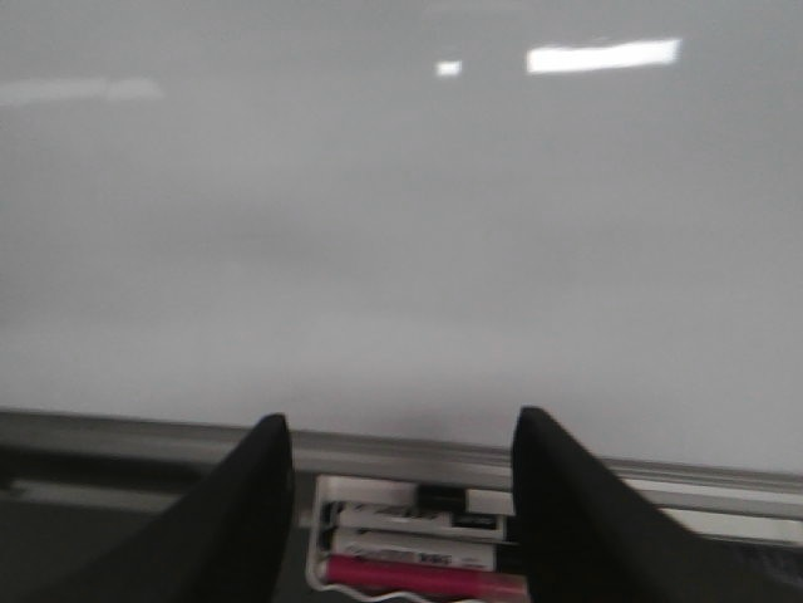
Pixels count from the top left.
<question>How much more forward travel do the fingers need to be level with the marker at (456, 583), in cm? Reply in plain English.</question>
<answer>In the gripper's forward direction, the gap from the tips to the marker at (456, 583) measures 19.1 centimetres.</answer>
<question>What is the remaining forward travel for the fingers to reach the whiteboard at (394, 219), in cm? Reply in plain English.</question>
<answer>In the pointing direction, the distance still to close between the jaws and the whiteboard at (394, 219) is 11.1 centimetres.</answer>
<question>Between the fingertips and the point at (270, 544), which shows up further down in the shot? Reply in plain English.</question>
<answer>In the shot, the point at (270, 544) appears further down.</answer>
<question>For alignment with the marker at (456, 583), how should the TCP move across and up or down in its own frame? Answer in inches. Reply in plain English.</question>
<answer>Aligning the claw with the marker at (456, 583) in the gripper frame takes 1.3 inches right and 9.0 inches down.</answer>
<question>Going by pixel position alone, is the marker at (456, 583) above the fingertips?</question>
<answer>No.</answer>
